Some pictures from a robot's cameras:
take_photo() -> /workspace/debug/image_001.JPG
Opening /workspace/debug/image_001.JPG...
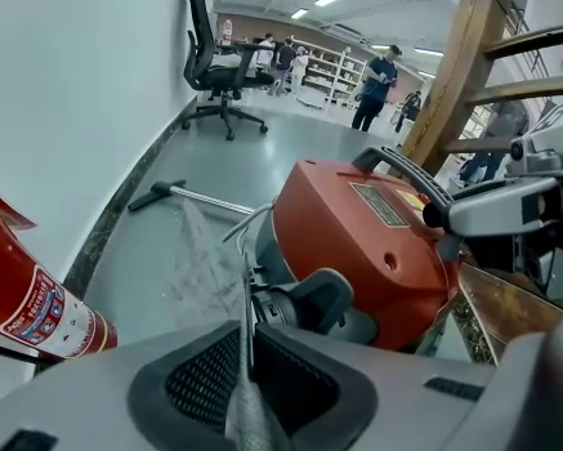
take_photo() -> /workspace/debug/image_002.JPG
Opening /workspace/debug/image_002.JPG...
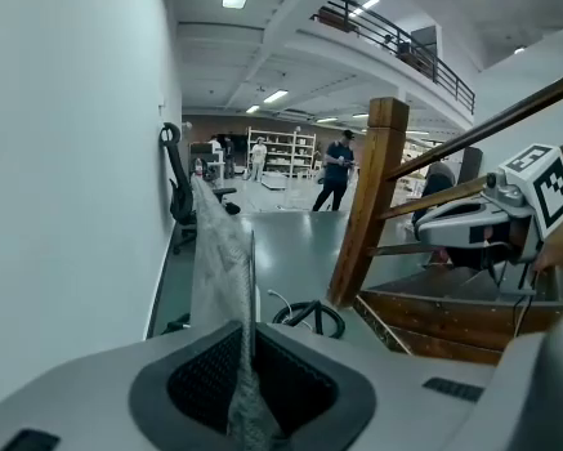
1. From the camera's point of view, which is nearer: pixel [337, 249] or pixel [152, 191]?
Pixel [152, 191]
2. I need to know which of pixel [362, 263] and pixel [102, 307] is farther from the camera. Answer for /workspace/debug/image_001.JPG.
Pixel [102, 307]
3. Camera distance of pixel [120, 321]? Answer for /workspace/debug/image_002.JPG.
52.2 cm
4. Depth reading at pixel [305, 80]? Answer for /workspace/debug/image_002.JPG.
365.3 cm
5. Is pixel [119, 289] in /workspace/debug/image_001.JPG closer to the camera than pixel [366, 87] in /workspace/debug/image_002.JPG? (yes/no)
Yes
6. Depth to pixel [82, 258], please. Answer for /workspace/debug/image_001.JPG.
34.4 cm
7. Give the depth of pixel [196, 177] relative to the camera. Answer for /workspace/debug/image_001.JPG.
86.0 cm
